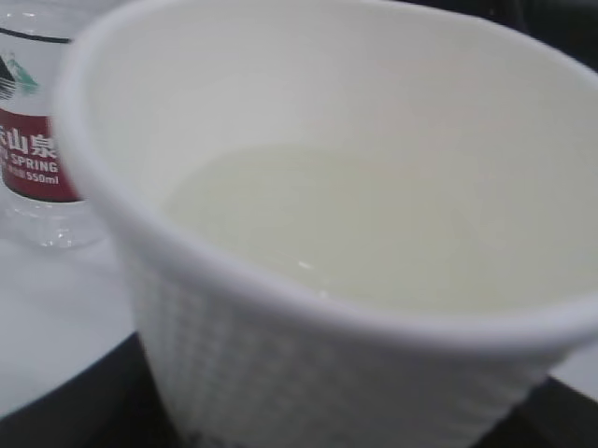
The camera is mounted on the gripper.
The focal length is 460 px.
The spot at [33, 61] and the spot at [106, 268]: which is further from the camera?
=> spot at [106, 268]
The spot at [47, 98] and the spot at [42, 239]: which is further from the camera?
=> spot at [42, 239]
Could you tell me how far apart the spot at [47, 98] and the spot at [33, 61] really are? [cm] Just the number.
=> 1.8
Estimate the camera's range to the spot at [27, 347]. [cm] Just the number.
=> 21.9
